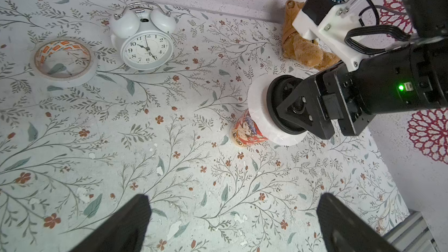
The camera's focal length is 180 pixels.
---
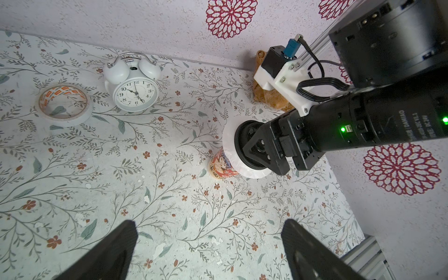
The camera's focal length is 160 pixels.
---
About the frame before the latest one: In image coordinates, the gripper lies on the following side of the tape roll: right.
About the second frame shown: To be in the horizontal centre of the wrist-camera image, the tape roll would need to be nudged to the right.
